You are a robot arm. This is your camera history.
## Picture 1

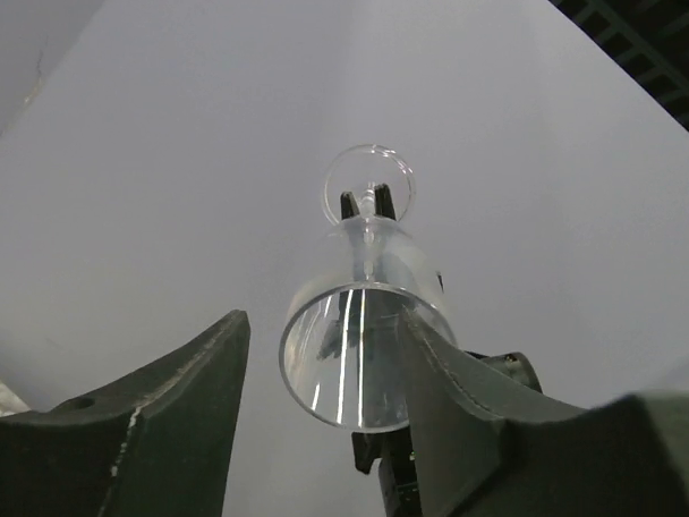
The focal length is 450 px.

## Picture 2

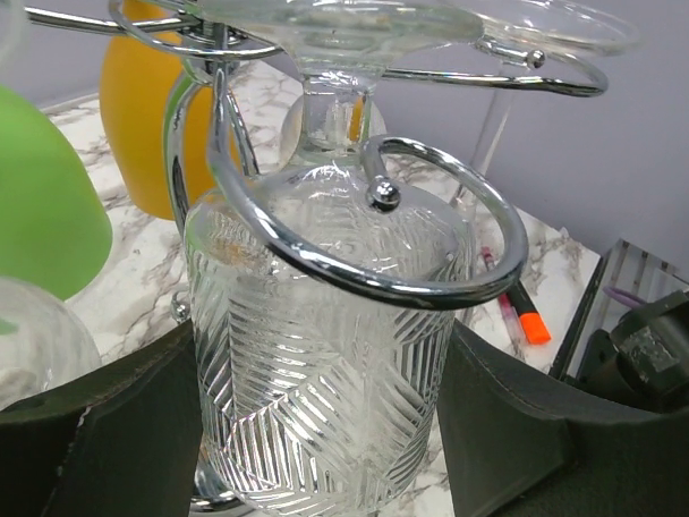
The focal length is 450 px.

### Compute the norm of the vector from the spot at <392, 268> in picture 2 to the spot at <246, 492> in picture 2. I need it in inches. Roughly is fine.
About 3 in

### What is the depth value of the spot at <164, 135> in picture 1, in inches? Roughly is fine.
About 26 in

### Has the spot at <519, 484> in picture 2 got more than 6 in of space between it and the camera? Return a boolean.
False

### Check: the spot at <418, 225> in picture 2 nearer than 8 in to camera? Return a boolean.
True

